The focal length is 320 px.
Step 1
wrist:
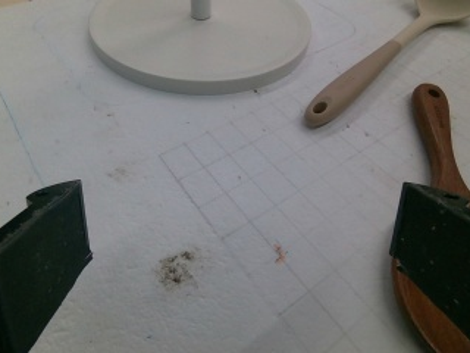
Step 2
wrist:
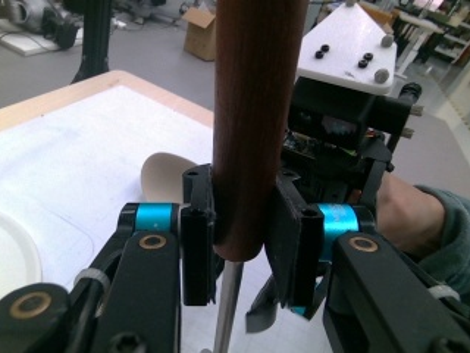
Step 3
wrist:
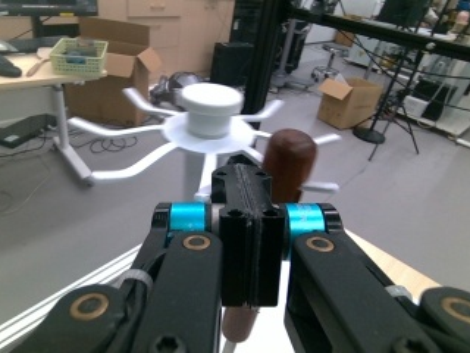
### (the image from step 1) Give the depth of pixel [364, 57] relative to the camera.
0.304 m

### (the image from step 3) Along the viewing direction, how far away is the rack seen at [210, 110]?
0.124 m

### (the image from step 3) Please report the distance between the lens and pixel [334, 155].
2.517 m

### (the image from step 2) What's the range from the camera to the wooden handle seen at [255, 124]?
0.080 m

